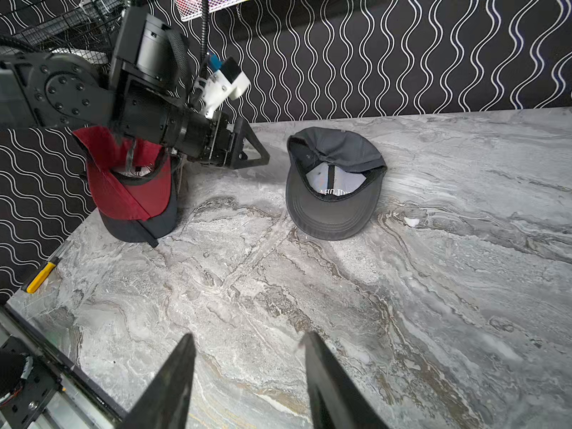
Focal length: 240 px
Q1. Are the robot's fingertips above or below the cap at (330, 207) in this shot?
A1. The robot's fingertips appear below the cap at (330, 207) in the shot.

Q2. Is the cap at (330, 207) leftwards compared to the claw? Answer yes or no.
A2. no

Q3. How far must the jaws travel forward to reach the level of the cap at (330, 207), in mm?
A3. The cap at (330, 207) lies ahead of the gripper tips, along the gripper axis, by 340 millimetres.

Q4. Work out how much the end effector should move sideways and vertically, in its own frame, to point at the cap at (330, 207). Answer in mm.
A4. To center the cap at (330, 207) on the tool axis, the gripper moves 143 millimetres right and 108 millimetres down.

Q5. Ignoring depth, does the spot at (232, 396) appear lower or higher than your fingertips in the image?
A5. The spot at (232, 396) is lower in the image.

